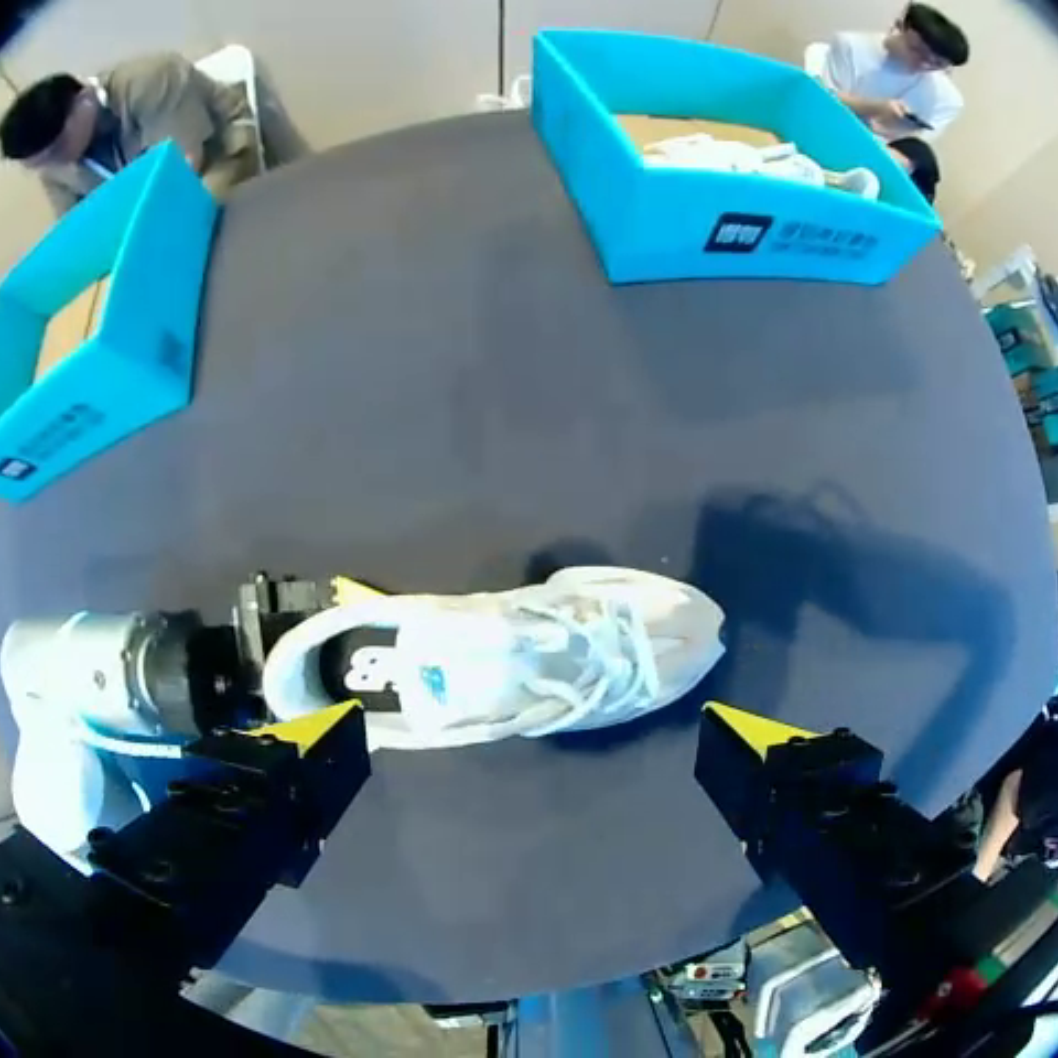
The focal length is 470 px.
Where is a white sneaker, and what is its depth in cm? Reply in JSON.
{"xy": [602, 644], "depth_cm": 24.8}
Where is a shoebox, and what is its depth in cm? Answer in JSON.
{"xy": [657, 221], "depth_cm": 28.2}
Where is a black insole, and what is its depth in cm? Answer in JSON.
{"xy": [353, 651], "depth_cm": 28.3}
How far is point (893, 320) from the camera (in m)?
0.38
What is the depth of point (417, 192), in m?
0.37
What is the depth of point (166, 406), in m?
0.33
